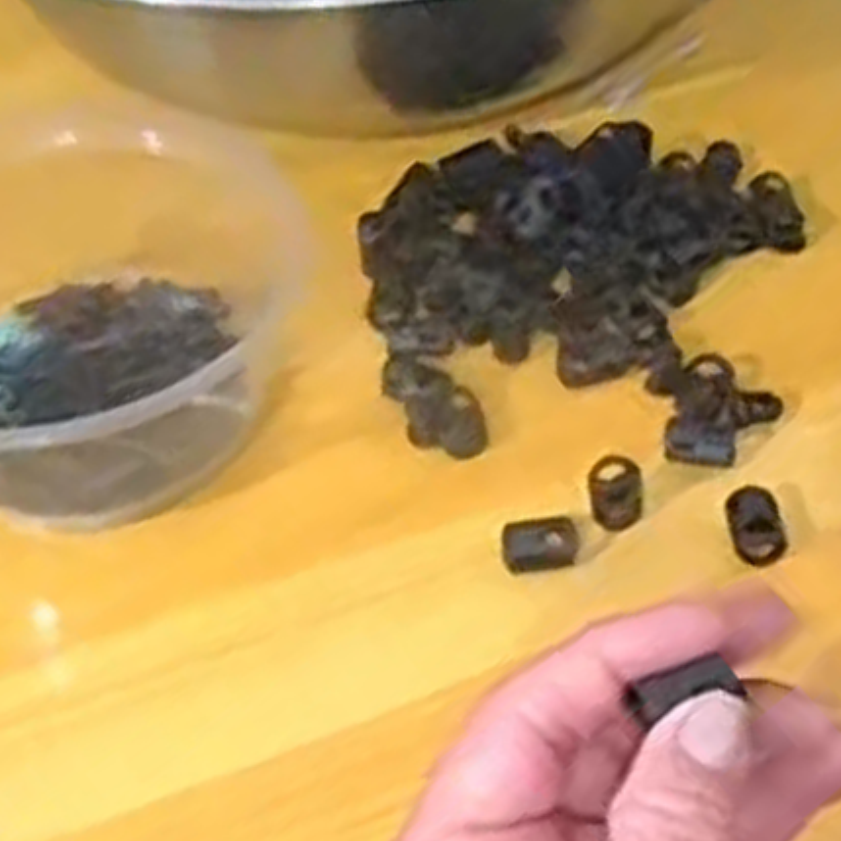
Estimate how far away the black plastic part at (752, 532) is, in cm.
41.2
